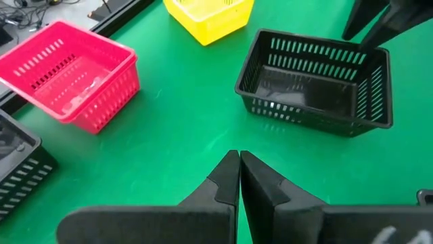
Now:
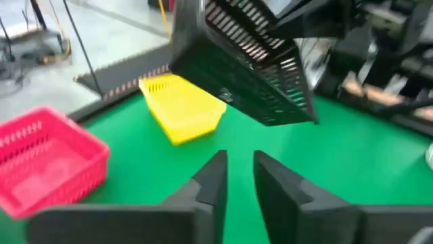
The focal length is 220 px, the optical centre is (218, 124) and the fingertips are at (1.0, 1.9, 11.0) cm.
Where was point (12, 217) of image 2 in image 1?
[59, 120]
